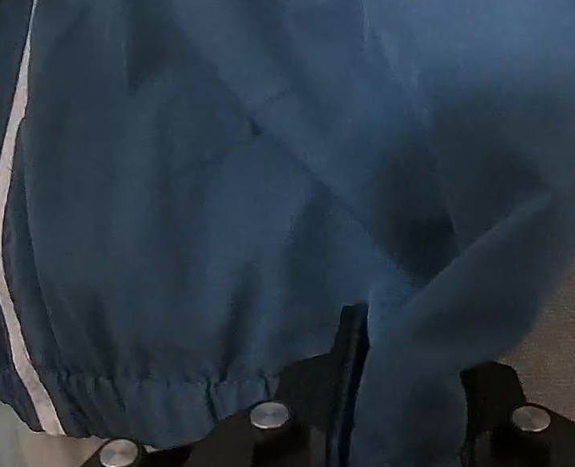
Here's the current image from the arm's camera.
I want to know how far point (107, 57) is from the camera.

About 0.147 metres

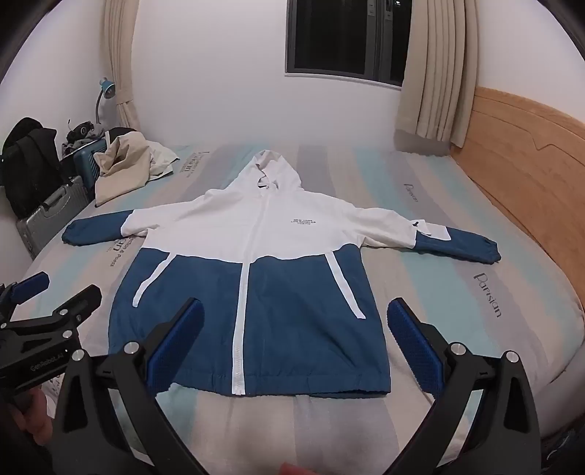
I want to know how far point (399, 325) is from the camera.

About 0.096 metres

